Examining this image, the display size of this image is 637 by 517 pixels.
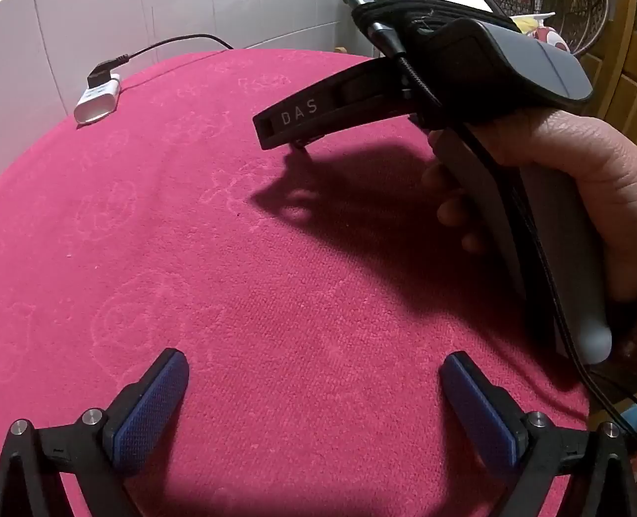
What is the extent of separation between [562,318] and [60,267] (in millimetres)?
259

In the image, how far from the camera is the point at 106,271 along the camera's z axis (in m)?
0.14

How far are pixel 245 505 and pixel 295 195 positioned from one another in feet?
0.50

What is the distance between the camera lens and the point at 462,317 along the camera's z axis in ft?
0.41

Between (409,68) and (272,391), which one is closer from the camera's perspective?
(409,68)

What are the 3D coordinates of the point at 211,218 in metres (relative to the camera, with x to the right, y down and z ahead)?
(-0.058, -0.022, 0.160)

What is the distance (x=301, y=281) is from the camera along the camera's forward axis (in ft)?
0.45

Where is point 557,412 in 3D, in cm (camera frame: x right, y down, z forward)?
(10.9, 6.8, 9.3)

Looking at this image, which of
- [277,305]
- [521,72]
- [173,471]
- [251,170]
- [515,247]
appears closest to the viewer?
[521,72]

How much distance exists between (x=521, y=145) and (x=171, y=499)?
0.557ft

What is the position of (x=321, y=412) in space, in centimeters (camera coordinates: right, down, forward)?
(0.1, 5.6, 10.1)

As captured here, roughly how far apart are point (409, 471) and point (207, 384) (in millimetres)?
83

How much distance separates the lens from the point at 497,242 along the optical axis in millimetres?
115

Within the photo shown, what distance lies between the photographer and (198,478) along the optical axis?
0.08m

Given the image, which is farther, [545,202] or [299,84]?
[299,84]

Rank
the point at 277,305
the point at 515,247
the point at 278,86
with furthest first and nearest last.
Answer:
the point at 278,86
the point at 277,305
the point at 515,247

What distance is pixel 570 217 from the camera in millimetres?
83

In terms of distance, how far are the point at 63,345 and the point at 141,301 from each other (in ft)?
0.17

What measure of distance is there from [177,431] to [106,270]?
0.319 feet

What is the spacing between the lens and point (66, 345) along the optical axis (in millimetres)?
109

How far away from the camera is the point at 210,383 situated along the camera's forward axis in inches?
4.18

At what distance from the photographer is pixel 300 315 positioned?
125mm

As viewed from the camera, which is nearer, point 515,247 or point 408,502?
point 408,502
